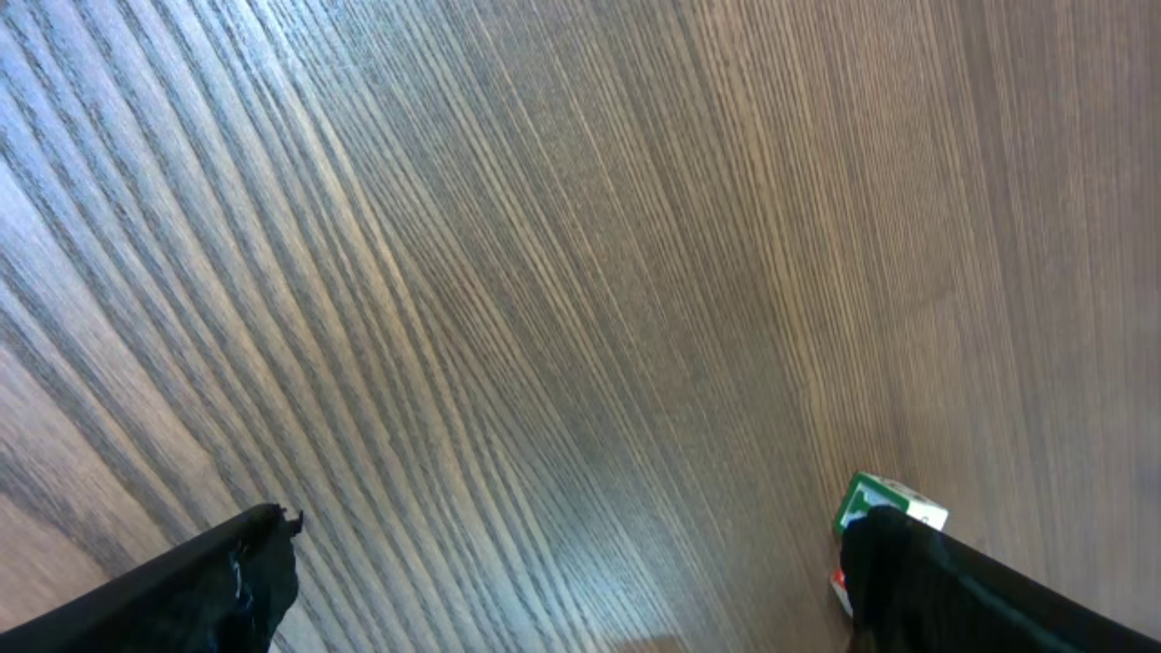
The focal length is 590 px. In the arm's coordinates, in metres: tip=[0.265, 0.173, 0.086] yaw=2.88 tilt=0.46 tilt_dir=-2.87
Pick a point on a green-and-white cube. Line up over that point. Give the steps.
Green-and-white cube: pixel (873, 490)
Where the gripper would land: (453, 367)
Offset right in the image ≈ 0.185 m
Offset up in the image ≈ -0.078 m
Image right, in the arm's axes = (cos(yaw), sin(yaw)) = (cos(2.88), sin(2.88)) = (-0.966, 0.259)
Image up, in the arm's axes = (-sin(yaw), cos(yaw)) = (-0.259, -0.966)
Move = offset right × image right + offset up × image up = 0.185 × (-0.966, 0.259) + (-0.078) × (-0.259, -0.966) = (-0.159, 0.123) m
Goal = tip + move = (0.265, 0.173) + (-0.159, 0.123) = (0.106, 0.296) m
Length of the move = √((-0.159)² + 0.123²) = 0.201 m
Lined up before the move (within 0.02 m)? 0.201 ≥ 0.02, so no
